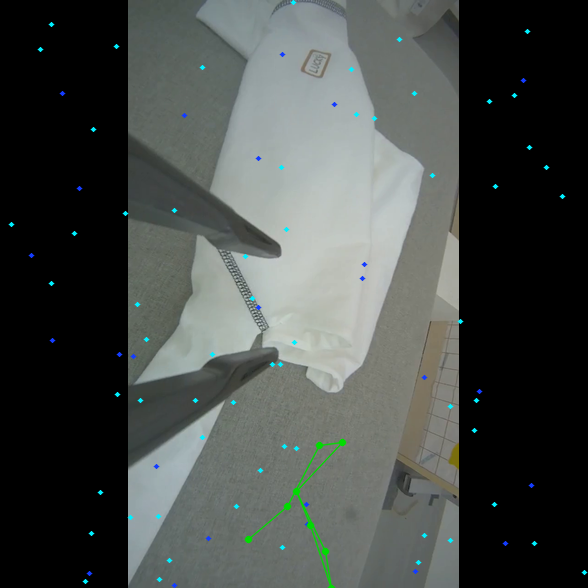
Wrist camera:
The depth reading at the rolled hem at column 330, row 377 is 18.6 centimetres.
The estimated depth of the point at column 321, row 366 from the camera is 17.5 centimetres.
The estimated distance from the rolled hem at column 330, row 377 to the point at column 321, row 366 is 1.8 centimetres.
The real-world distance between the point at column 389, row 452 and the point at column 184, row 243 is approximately 29.3 centimetres.
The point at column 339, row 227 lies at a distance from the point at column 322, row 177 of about 4.2 centimetres.
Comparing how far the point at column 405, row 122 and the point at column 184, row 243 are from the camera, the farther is the point at column 405, row 122.
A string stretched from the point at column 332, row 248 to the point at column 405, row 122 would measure 26.2 centimetres.
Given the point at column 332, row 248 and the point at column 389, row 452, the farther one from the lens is the point at column 389, row 452.
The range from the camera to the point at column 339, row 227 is 18.5 centimetres.
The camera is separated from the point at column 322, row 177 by 18.3 centimetres.
